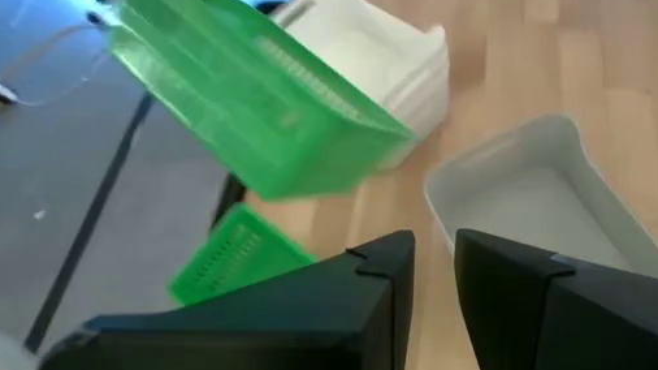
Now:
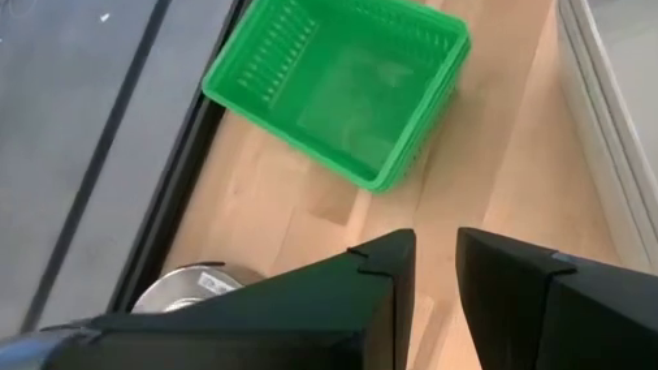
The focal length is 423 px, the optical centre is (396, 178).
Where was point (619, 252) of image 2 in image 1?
hidden
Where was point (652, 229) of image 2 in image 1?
hidden
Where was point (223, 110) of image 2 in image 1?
hidden
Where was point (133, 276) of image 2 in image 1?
out of view
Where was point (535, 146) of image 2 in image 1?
[441, 296]
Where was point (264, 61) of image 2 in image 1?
[236, 263]
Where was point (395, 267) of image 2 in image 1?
on the gripper
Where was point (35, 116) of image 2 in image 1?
out of view
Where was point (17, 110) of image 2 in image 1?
out of view
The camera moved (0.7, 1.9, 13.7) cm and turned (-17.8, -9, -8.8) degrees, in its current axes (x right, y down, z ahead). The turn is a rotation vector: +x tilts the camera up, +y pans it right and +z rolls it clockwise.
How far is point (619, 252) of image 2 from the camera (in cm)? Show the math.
In image 1: hidden, so can't triangulate
Estimated depth ≈ 26.4 cm
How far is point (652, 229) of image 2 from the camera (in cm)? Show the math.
In image 1: hidden, so can't triangulate
Estimated depth ≈ 17.7 cm
